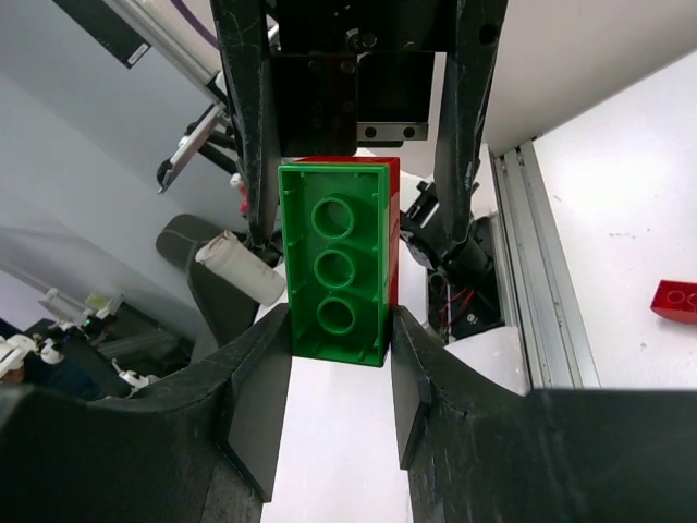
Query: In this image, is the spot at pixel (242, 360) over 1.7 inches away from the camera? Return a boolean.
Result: true
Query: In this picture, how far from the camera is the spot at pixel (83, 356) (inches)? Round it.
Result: 39
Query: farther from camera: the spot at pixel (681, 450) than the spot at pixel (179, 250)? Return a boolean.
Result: false
